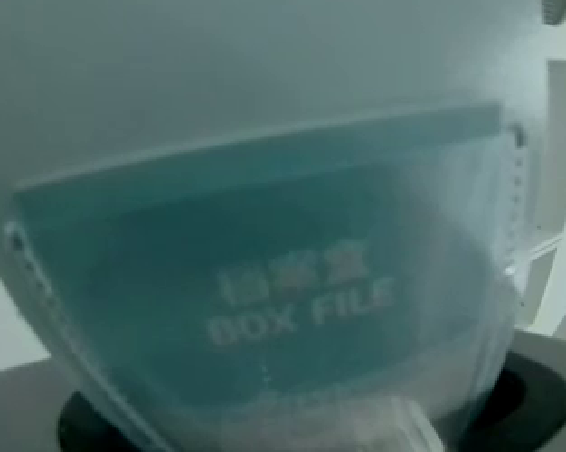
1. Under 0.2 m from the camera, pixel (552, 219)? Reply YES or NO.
NO.
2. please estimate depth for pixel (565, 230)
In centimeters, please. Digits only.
45.6
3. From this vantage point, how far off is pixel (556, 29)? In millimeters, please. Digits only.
254
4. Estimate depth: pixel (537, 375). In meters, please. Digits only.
0.061
